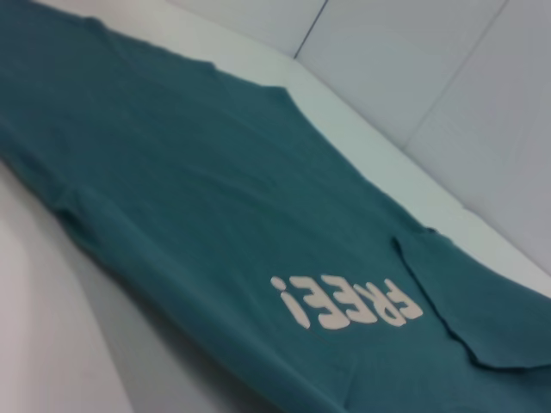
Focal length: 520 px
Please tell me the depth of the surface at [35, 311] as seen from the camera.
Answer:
26 cm
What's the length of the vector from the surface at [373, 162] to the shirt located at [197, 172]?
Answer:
48 cm
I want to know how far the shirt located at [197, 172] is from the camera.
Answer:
49 cm
